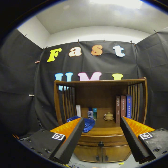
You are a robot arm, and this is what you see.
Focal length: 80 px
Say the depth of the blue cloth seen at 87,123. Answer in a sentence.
Seen from the camera, the blue cloth seen at 87,123 lies at a depth of 46.8 cm.
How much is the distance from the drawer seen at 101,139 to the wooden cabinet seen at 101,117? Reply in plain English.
Straight-line distance, the drawer seen at 101,139 to the wooden cabinet seen at 101,117: 36.0 cm.
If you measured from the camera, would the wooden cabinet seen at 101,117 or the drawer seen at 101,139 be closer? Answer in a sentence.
From the camera's viewpoint, the closer of the wooden cabinet seen at 101,117 and the drawer seen at 101,139 is the drawer.
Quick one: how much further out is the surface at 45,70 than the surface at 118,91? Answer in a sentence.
The extra depth of the surface at 45,70 over the surface at 118,91 is 62.4 cm.
